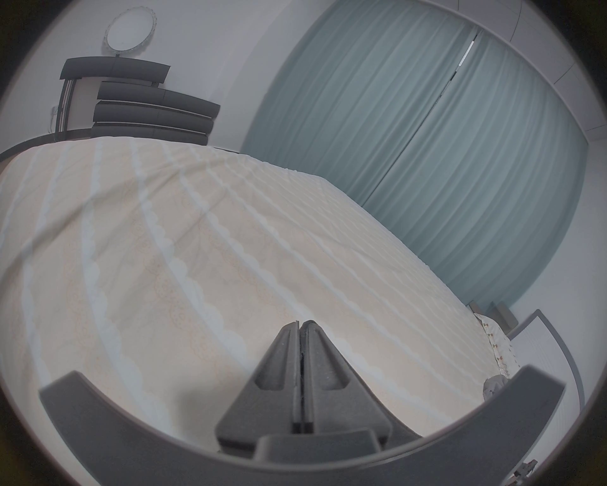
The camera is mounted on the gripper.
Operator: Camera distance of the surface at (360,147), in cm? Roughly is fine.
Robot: 117
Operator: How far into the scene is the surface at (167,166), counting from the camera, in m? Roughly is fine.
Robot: 0.23
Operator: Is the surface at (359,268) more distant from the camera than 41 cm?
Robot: no
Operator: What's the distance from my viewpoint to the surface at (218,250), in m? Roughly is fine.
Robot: 0.17
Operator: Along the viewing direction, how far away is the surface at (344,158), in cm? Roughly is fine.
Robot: 126
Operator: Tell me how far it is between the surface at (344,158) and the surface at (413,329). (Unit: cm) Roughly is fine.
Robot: 133
